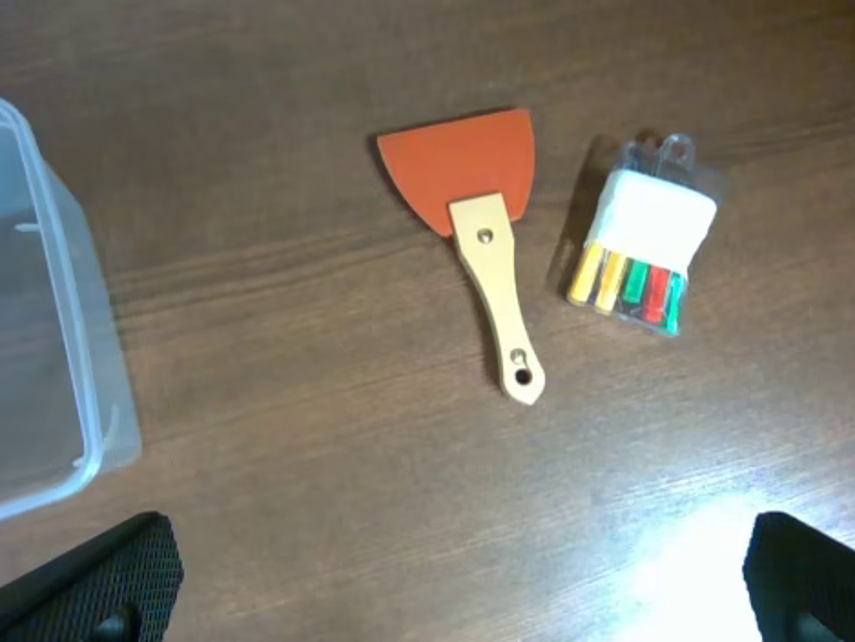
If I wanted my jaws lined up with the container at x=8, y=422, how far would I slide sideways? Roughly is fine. 0.26 metres to the left
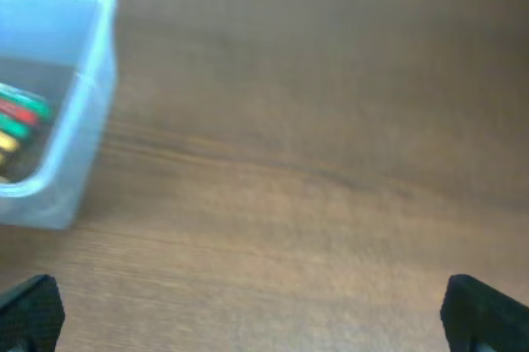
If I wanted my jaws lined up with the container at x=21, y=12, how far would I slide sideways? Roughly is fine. 0.19 metres to the left
